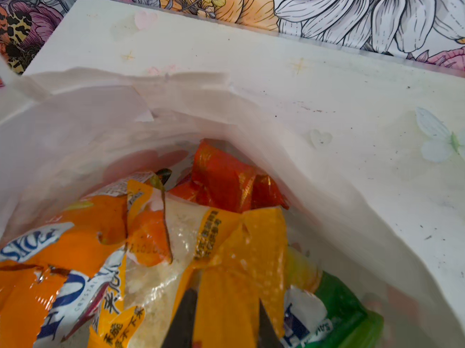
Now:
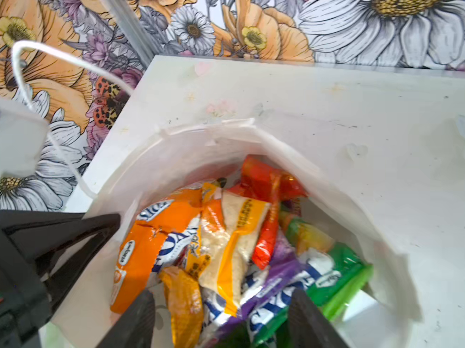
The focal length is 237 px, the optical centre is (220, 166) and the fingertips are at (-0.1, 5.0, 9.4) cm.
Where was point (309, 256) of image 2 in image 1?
[291, 300]
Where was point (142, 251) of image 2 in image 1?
[15, 311]
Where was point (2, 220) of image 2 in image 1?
out of view
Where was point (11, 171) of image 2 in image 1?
out of view
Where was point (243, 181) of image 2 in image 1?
[195, 177]
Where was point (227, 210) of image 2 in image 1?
[176, 231]
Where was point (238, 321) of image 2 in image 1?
out of view
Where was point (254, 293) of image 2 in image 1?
out of view
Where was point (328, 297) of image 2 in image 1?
out of view
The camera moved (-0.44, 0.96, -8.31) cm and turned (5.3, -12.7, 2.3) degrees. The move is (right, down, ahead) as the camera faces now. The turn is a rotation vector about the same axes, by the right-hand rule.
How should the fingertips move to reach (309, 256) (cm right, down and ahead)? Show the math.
Match in image 1: (291, 300)
Lens distortion: small
Corrected for the turn = (291, 300) rotated by (-5.3, 12.7, -2.3) degrees = (367, 343)
Shift in y = 343 - 256 = 87 px
Pixels from centre = 343 - 166 = 177 px
Depth = (focal length · move down - pixels from centre · move ahead) / shift = (237 · 0.96 - 177 · (-8.31)) / 87 = (227.52 - (-1470.87)) / 87 = 1698.39 / 87 = 19.5 cm
Right of the camera ≈ 7.3 cm
Down from the camera ≈ 6.9 cm
Offset = (right, down, depth) - fingertips = (7.3, 6.9, 19.5) - (-0.1, 5.0, 9.4) = (7.4, 1.9, 10.1) cm
Is that point where the fingertips would close? no
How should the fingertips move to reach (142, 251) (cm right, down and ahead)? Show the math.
Match in image 1: (15, 311)
Lens distortion: small
Corrected for the turn = (15, 311) rotated by (-5.3, 12.7, -2.3) degrees = (90, 325)
Shift in y = 325 - 251 = 74 px
Pixels from centre = 325 - 166 = 159 px
Depth = (focal length · move down - pixels from centre · move ahead) / shift = (237 · 0.96 - 159 · (-8.31)) / 74 = (227.52 - (-1321.29)) / 74 = 1548.81 / 74 = 20.9 cm
Right of the camera ≈ -6.8 cm
Down from the camera ≈ 7.0 cm
Offset = (right, down, depth) - fingertips = (-6.8, 7.0, 20.9) - (-0.1, 5.0, 9.4) = (-6.7, 2.0, 11.5) cm
Is that point where the fingertips would close? no
